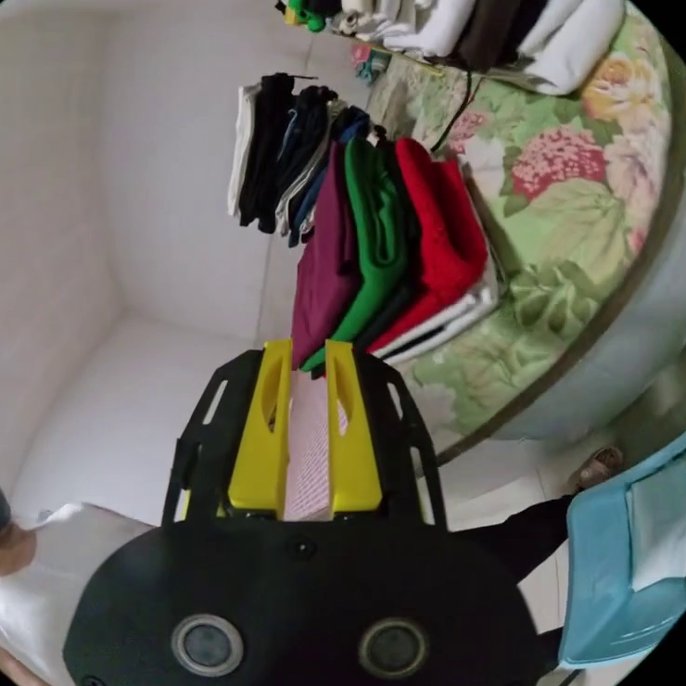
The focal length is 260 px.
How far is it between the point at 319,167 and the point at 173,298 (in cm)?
244.3

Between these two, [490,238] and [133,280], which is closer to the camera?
[490,238]

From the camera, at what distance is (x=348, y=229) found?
208 millimetres

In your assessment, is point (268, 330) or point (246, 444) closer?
point (246, 444)

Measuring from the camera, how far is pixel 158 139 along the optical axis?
1.196 m

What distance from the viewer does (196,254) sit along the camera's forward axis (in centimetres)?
191.8

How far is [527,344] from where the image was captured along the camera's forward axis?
197 mm

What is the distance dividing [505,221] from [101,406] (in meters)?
2.795

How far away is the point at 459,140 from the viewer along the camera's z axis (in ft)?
0.836

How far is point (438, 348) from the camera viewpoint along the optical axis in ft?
0.924

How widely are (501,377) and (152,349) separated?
2885 mm

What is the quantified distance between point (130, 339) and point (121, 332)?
0.567ft

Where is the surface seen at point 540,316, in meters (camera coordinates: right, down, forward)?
(0.164, -0.021, 0.183)

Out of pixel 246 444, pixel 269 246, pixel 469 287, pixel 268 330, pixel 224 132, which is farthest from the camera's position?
pixel 268 330

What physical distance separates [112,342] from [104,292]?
54.4 cm

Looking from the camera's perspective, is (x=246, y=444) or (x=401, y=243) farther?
(x=401, y=243)

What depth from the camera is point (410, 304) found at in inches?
8.49

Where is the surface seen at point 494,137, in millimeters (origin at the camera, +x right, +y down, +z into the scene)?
(163, -208, 197)

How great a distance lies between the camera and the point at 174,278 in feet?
6.899

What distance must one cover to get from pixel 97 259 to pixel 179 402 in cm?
161.2

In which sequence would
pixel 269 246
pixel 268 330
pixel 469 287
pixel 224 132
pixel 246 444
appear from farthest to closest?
pixel 268 330
pixel 269 246
pixel 224 132
pixel 469 287
pixel 246 444

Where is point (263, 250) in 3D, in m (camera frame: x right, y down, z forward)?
(-0.607, -0.721, 1.899)

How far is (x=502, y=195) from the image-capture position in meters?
0.200
